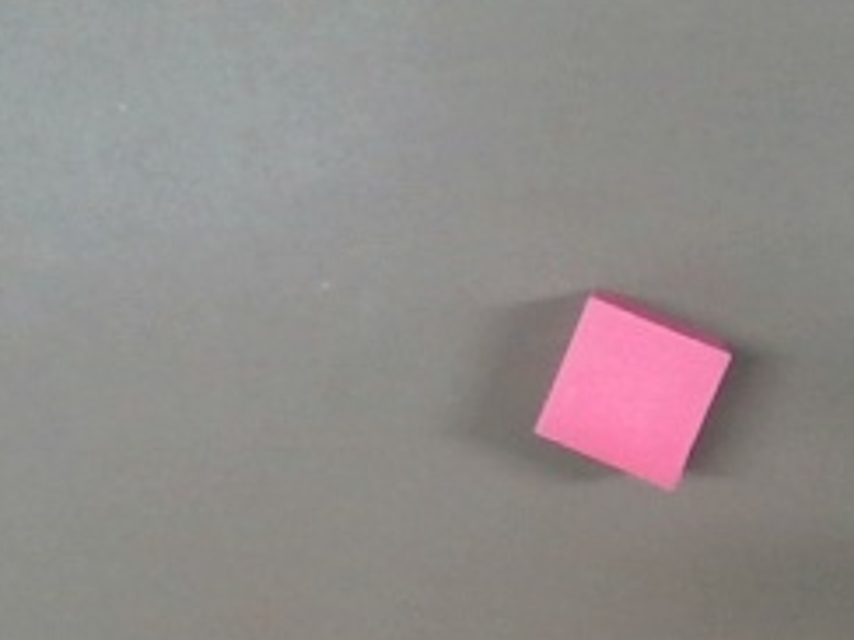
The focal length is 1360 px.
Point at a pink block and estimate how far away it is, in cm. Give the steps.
Position in the image: (638, 379)
Endpoints: (603, 463), (661, 324)
Size in the image = sqrt((661 - 603)^2 + (463 - 324)^2) = 151 px
Physical size ≈ 6.0 cm
Distance from the camera = focal length * physical size / size in the image = 1360 * 6.0 / 151 = 54.0 cm
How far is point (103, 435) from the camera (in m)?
0.623
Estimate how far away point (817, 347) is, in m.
0.587
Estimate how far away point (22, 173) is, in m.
0.606
